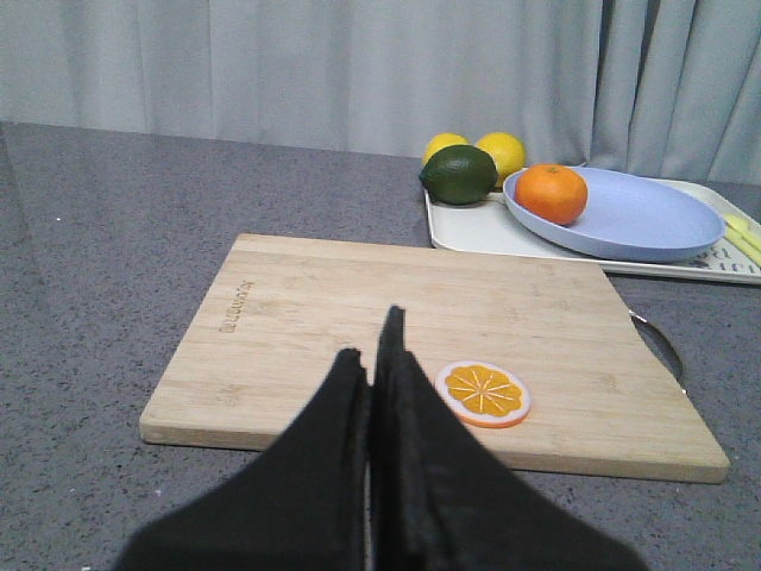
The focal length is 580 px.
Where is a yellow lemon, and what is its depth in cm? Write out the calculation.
Location: (505, 148)
Edge pixels: (493, 132), (513, 172)
Size in the image = √((513 − 493)² + (172 − 132)²) = 45 px
Actual size ≈ 5.8 cm
Depth = focal length × actual size / size in the image = 580 × 5.8 / 45 = 74.8 cm
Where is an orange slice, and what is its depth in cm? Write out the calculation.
Location: (488, 397)
Edge pixels: (437, 379), (528, 409)
Size in the image = √((528 − 437)² + (409 − 379)²) = 96 px
Actual size ≈ 5.7 cm
Depth = focal length × actual size / size in the image = 580 × 5.7 / 96 = 34.4 cm
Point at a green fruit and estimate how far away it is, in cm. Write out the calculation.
Location: (460, 175)
Edge pixels: (420, 174), (497, 174)
Size in the image = 497 − 420 = 77 px
Actual size ≈ 8.7 cm
Depth = focal length × actual size / size in the image = 580 × 8.7 / 77 = 65.5 cm
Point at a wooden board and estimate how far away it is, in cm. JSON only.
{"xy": [289, 300], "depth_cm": 43.8}
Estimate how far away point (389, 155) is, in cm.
83.5
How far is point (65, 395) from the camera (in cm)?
35.4
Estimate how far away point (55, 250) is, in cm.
51.1
